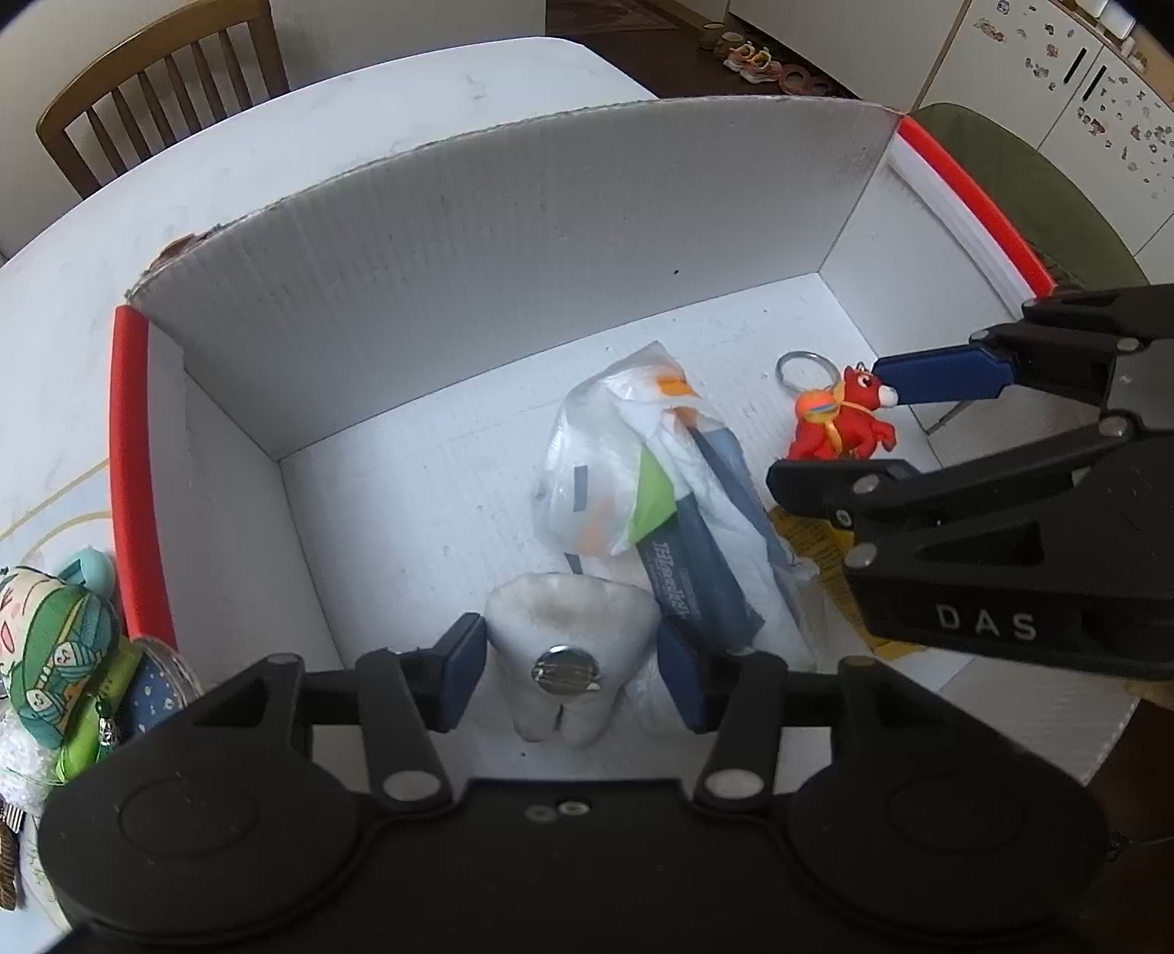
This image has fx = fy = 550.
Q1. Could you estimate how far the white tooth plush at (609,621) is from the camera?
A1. It's about 146 mm away.

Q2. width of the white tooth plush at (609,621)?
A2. Best guess: 40 mm.

